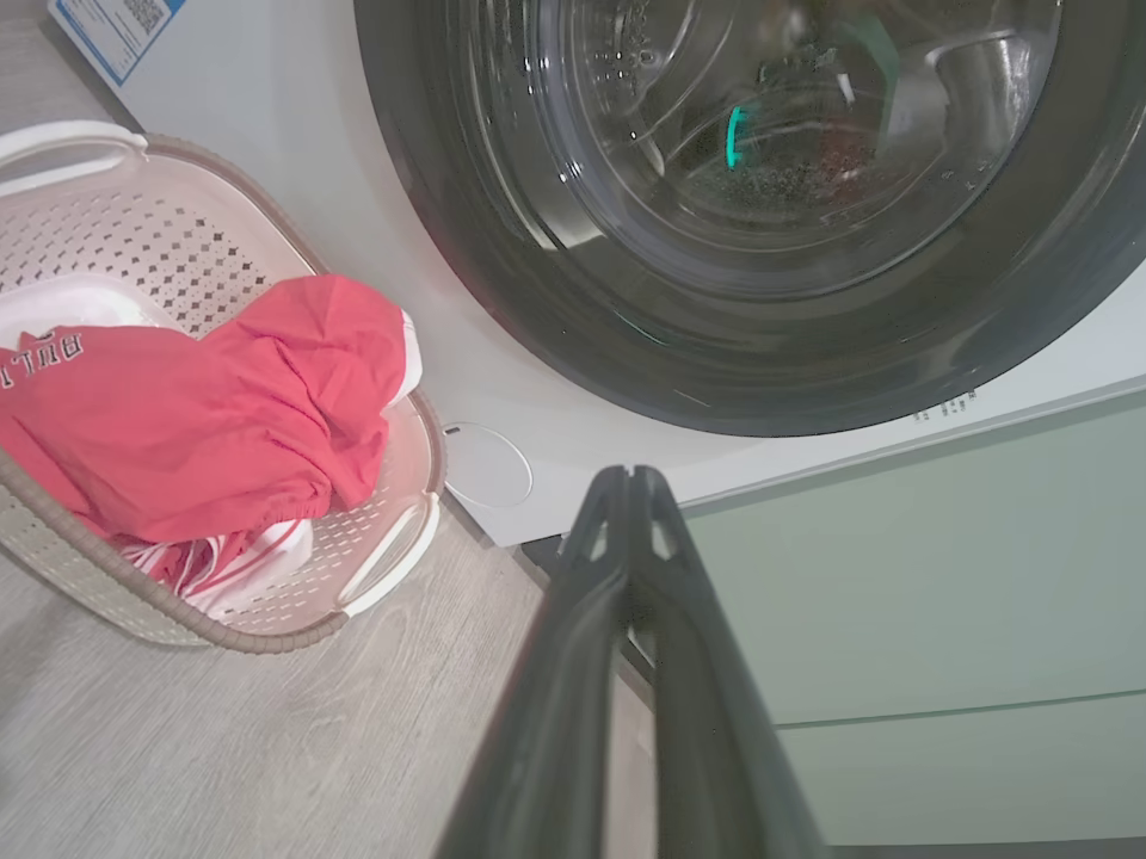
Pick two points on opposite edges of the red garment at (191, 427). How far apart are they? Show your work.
True size ≈ 14.0 cm
Endpoints: (172, 331), (214, 535)
Size in the image = sqrt((214 - 172)^2 + (535 - 331)^2) = 208 px
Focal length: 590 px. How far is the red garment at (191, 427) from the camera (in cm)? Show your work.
Distance = focal length * true size / size in the image = 590 * 14.0 / 208 = 39.7 cm
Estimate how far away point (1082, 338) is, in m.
0.41
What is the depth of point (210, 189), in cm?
39.8
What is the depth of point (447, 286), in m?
0.50
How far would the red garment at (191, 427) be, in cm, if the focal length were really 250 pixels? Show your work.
Distance = focal length * true size / size in the image = 250 * 14.0 / 208 = 16.8 cm
